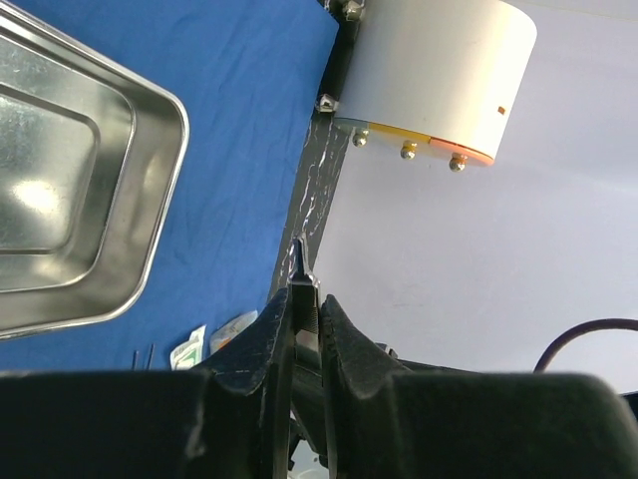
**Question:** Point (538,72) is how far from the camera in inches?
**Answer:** I'd estimate 25.7 in.

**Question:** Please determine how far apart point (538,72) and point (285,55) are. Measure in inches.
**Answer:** Around 18.7 in, point to point.

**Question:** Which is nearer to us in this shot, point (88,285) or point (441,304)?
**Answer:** Point (88,285) is nearer the lens.

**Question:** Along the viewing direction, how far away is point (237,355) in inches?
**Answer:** That's 3.1 in.

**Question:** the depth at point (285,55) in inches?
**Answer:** About 17.1 in.

